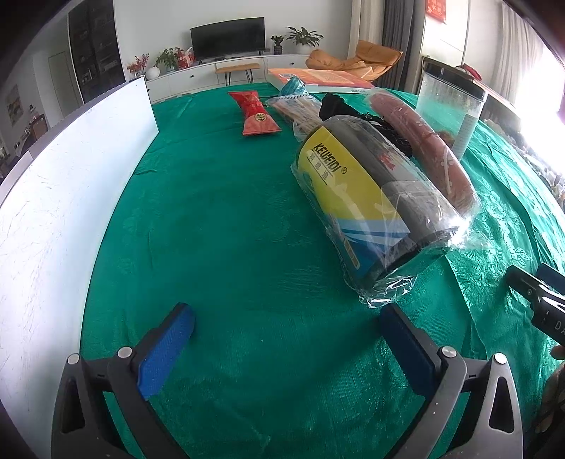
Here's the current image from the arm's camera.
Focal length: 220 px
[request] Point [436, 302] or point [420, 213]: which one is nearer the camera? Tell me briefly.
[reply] Point [420, 213] is closer to the camera.
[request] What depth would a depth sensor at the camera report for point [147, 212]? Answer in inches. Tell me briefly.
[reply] About 6.2 inches.
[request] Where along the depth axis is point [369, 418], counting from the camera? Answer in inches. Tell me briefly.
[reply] 2.9 inches.
